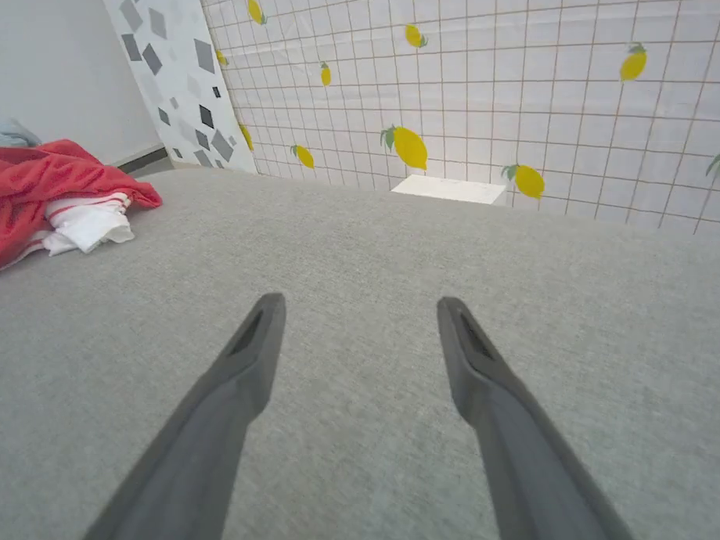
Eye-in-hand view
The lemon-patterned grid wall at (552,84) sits 624mm from the camera.
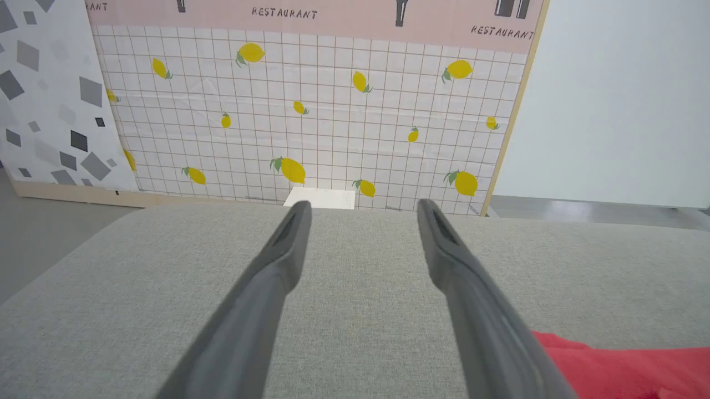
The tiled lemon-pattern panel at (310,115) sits 833mm from the camera.
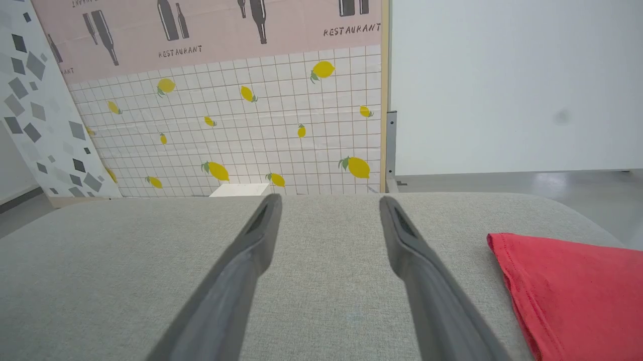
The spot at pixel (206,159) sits 1037mm from the camera.
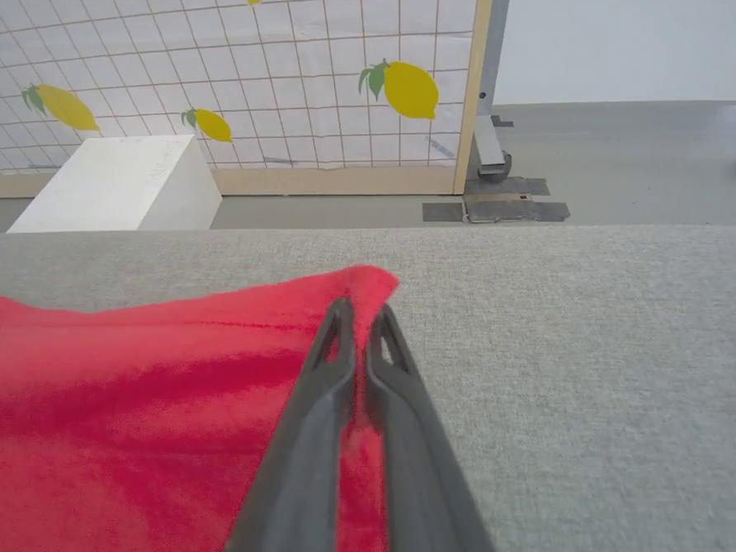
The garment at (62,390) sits 146mm from the camera.
